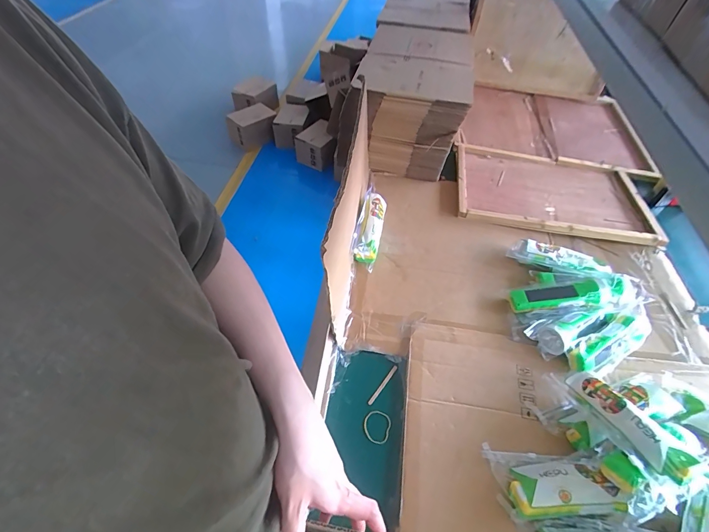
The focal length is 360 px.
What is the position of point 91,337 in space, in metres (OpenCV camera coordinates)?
(-0.124, 0.034, 0.168)

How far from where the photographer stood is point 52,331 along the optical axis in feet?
0.50

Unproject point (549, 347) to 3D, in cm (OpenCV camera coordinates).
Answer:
(35.4, 14.7, 64.7)

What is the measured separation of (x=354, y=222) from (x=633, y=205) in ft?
2.42

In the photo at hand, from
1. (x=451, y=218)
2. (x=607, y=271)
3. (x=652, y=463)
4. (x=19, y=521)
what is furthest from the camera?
(x=451, y=218)

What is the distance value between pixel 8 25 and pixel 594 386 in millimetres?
731

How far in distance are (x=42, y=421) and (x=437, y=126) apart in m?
0.86

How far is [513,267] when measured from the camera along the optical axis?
29.95 inches

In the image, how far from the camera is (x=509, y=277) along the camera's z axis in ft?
2.46

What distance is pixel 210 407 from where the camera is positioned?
0.805 ft

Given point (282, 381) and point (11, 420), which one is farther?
point (282, 381)

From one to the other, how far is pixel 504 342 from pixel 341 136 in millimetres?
609

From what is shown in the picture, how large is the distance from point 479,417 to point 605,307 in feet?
1.09

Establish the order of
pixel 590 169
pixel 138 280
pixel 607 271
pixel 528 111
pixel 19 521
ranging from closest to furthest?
pixel 19 521 < pixel 138 280 < pixel 607 271 < pixel 590 169 < pixel 528 111

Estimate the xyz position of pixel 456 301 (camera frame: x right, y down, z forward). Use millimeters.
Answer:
(205, 72, 720)

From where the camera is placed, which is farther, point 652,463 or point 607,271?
point 607,271

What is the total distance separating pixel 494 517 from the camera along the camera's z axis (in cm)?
49.1

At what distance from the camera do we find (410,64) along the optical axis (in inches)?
36.48

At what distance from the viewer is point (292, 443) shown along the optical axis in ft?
1.11

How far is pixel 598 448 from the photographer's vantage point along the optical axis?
0.53m

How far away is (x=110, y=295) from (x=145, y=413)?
0.224ft

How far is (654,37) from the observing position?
0.40 m
